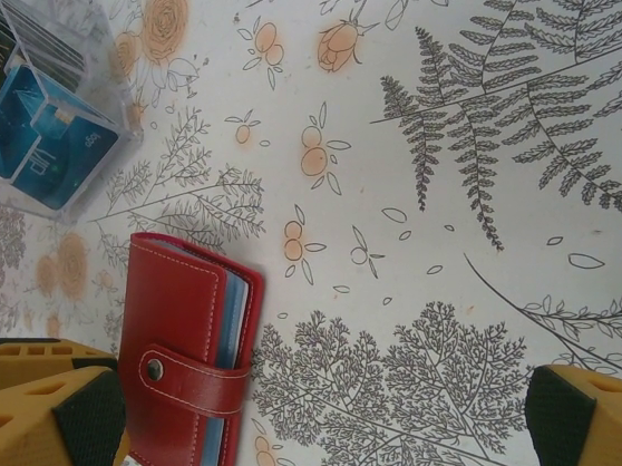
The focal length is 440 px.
The photo places the spot at pixel [70, 445] at a depth of 78 mm.
The distance from the camera to the spot at pixel [2, 345] comes out to 231 mm.
In this image, the depth of the spot at pixel [531, 224] is roughly 127 mm.
Comparing how far the spot at pixel [185, 429] and the spot at pixel [446, 340] are from the camera, the farther is the spot at pixel [185, 429].
The scene depth at the spot at pixel [19, 372] is 221 mm.
The Euclidean distance from the spot at pixel [2, 345] to the spot at pixel [19, 372] measures 21 mm.
